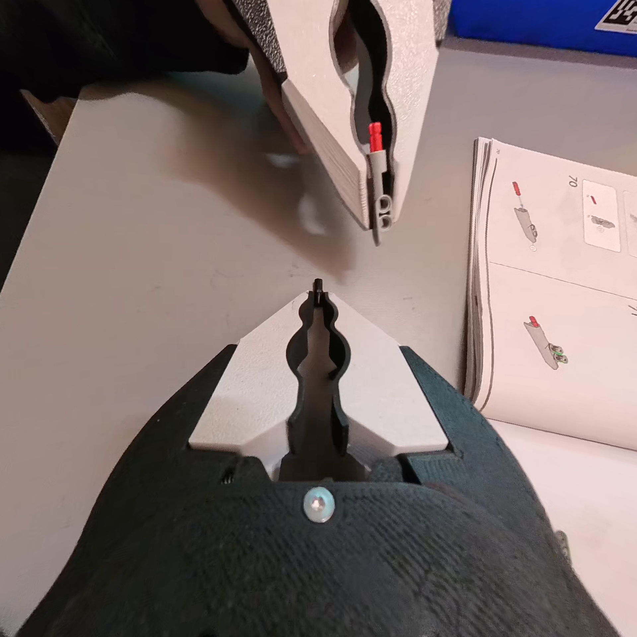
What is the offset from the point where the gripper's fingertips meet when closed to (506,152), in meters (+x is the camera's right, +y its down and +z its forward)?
(0.137, -0.107, 0.043)

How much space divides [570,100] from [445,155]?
132 millimetres

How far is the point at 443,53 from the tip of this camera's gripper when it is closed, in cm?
24.1

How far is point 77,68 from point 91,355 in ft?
0.620

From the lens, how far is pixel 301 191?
175mm

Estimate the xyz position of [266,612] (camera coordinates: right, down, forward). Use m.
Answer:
(-0.007, 0.042, 0.038)

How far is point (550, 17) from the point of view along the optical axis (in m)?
0.214

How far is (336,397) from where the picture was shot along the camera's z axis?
7.6cm

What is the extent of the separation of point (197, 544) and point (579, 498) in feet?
0.554

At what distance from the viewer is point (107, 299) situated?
0.479 feet

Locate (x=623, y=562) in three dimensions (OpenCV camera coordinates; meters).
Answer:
(0.137, 0.109, 0.120)

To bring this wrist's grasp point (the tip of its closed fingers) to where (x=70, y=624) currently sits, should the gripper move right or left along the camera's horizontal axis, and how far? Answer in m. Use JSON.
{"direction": "left", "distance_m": 0.034}

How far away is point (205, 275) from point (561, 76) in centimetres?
33.3

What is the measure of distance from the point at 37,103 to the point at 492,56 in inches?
14.46

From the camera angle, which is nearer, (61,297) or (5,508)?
(5,508)

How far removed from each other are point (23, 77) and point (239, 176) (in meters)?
0.154

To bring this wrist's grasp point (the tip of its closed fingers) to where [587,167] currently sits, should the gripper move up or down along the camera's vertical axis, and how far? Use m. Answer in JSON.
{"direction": "up", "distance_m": 0.098}

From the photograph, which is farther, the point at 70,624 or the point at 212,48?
the point at 212,48

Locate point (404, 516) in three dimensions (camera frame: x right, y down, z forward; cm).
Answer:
(1.6, 3.6, 4.8)

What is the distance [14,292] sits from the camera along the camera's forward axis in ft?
0.469

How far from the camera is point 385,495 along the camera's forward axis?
0.051m

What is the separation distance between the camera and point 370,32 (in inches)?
4.21

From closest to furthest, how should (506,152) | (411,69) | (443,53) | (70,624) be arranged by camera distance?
(70,624), (411,69), (506,152), (443,53)

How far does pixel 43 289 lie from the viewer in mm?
145

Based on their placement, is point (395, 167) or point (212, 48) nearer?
point (395, 167)

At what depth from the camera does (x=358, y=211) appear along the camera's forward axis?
0.396 feet

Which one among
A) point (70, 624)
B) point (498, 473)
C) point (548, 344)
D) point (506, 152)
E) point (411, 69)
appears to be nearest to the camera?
point (70, 624)
